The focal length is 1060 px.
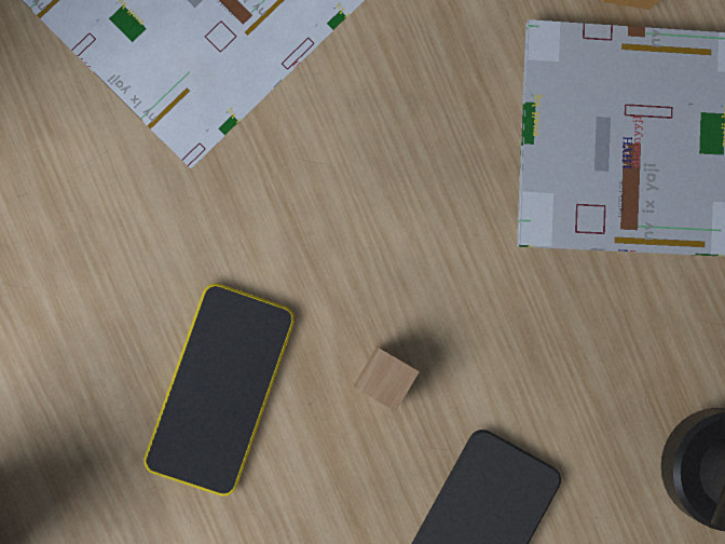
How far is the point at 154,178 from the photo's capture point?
0.776 metres

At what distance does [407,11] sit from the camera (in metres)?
0.788

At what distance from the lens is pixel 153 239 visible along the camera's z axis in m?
0.775

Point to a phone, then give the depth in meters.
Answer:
(219, 390), 0.767 meters

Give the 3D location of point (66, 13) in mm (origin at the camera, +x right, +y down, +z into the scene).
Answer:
(-214, -187, 776)

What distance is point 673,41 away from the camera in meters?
0.788

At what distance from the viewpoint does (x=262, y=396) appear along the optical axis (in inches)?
30.25

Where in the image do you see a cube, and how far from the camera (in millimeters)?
(385, 379), 749 millimeters

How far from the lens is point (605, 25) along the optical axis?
2.578ft

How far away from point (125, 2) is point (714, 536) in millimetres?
591

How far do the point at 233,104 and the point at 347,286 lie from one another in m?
0.158

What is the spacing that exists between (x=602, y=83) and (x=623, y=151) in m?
0.053

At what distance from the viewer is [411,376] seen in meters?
0.750

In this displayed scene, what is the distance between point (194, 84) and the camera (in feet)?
2.556

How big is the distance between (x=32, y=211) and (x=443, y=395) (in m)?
0.327

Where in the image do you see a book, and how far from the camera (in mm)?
(681, 141), 787 mm

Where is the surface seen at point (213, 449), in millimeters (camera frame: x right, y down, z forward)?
(-107, 128, 766)
